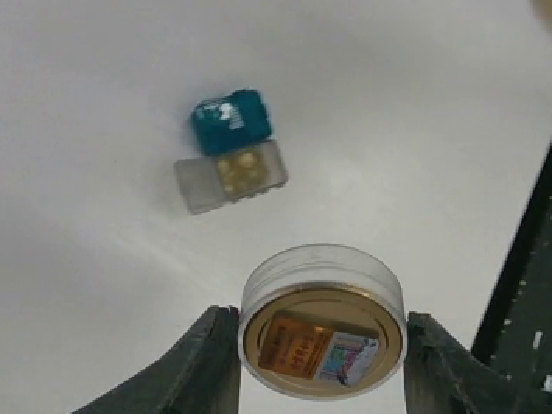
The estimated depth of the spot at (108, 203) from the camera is 341 mm.
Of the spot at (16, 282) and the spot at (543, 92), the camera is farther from the spot at (543, 92).
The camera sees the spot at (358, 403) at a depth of 85 mm.
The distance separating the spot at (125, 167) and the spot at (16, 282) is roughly 82 mm.
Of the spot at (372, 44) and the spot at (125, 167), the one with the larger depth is the spot at (372, 44).
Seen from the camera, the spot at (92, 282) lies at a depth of 334 mm.
